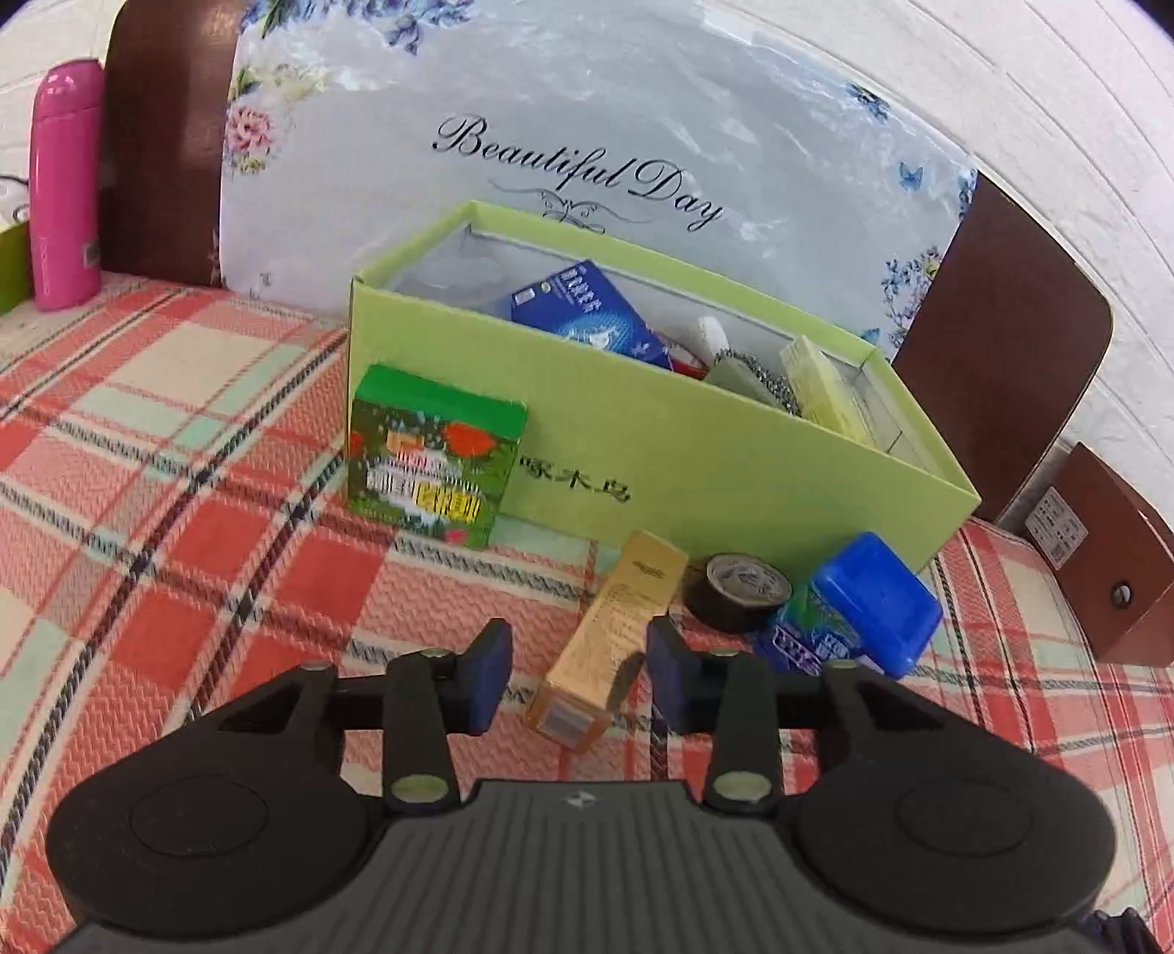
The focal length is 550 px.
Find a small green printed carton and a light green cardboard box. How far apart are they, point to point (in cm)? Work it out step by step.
Small green printed carton: pixel (430, 452), depth ≈ 18.6 cm
Light green cardboard box: pixel (625, 445), depth ≈ 20.2 cm
Offset across the image ≈ 6.9 cm
Depth offset = 20.2 − 18.6 = 1.6 cm
Straight-line distance = √(offset across the image² + depth offset²) = √(6.9² + 1.6²) = 7.1 cm
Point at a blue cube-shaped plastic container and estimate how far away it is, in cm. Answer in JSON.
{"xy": [862, 604], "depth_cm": 17.8}
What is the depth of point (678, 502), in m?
0.217
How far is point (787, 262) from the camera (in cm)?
29.6
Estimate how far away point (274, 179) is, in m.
0.270
